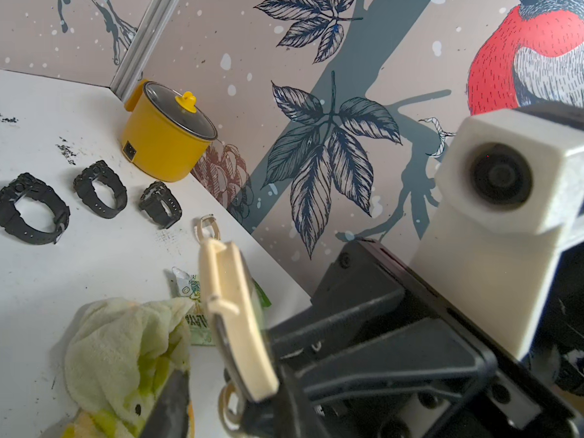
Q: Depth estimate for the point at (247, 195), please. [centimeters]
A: 79.6
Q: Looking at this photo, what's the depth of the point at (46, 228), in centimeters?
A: 35.8
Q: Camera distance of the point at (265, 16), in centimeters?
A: 68.2
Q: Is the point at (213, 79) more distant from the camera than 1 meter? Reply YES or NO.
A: NO.
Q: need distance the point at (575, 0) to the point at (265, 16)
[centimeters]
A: 50.4
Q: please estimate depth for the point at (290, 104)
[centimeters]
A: 71.0
